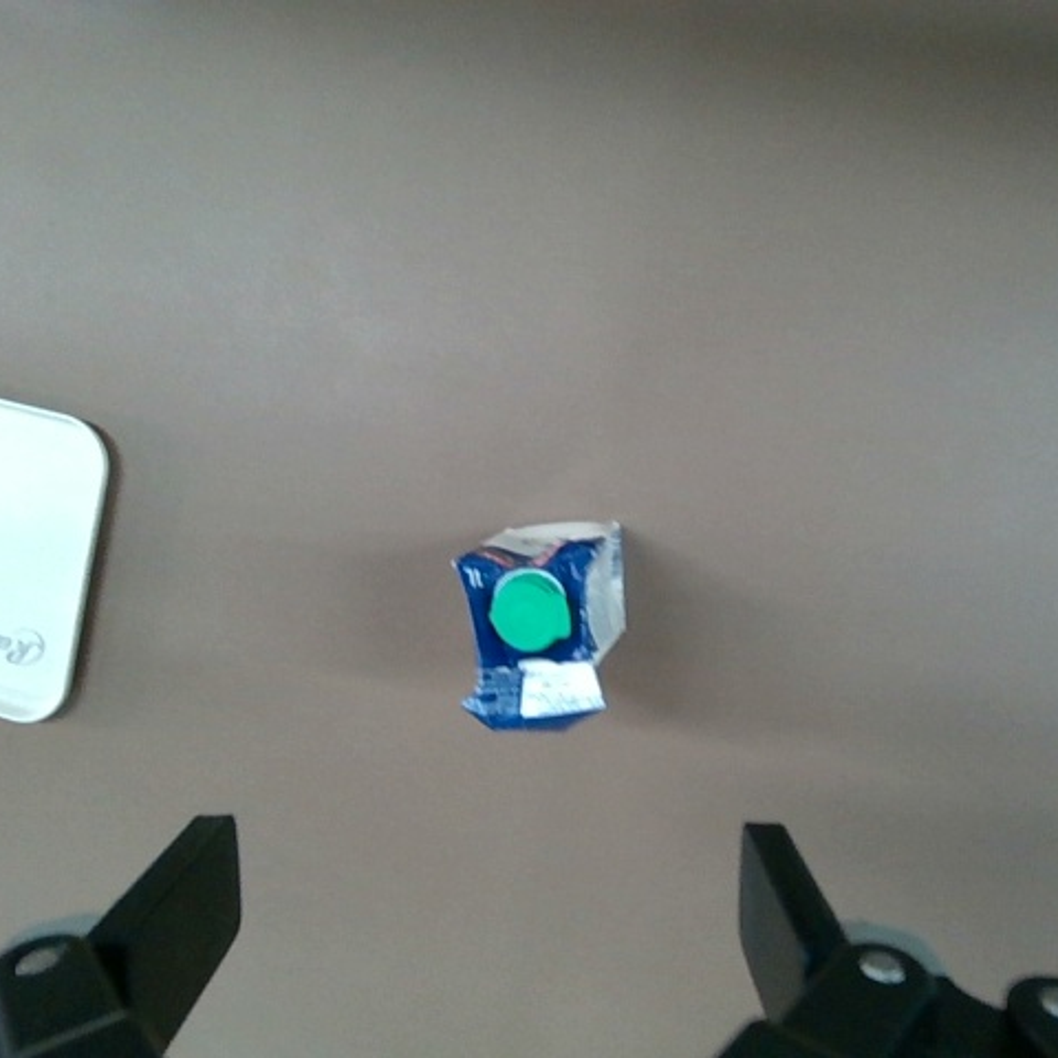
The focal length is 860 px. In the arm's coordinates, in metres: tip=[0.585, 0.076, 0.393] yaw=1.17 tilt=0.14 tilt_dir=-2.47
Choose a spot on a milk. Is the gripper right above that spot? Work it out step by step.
Milk: pixel (536, 624)
Going straight down, the gripper lands at: (581, 648)
Offset right in the picture ≈ -0.019 m
Offset up in the picture ≈ 0.011 m
Picture right, in the arm's axes = (cos(yaw), sin(yaw)) = (cos(1.17), sin(1.17)) = (0.390, 0.921)
Picture up, in the arm's axes = (-sin(yaw), cos(yaw)) = (-0.921, 0.390)
Move = offset right × picture right + offset up × picture up = -0.019 × (0.390, 0.921) + 0.011 × (-0.921, 0.390) = (-0.018, -0.013) m
Target = tip + move = (0.585, 0.076) + (-0.018, -0.013) = (0.567, 0.063) m
Length of the move = √((-0.018)² + (-0.013)²) = 0.022 m
Lined up (within 0.02 m)? 0.022 ≥ 0.02, so no
